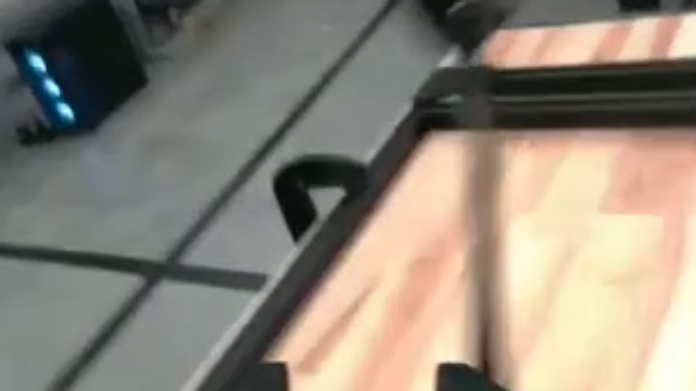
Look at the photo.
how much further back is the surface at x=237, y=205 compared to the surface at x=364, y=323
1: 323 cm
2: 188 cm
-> 2
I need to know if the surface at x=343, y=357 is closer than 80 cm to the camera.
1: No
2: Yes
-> 2
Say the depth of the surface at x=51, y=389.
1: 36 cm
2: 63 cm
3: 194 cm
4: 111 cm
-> 3
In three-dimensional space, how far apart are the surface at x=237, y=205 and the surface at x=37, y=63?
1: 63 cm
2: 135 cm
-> 2
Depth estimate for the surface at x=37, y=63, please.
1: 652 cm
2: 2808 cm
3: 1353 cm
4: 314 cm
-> 4
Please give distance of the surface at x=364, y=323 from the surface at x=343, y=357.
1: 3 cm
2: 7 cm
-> 1
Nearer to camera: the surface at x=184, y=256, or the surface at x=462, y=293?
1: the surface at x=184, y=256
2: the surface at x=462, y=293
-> 2
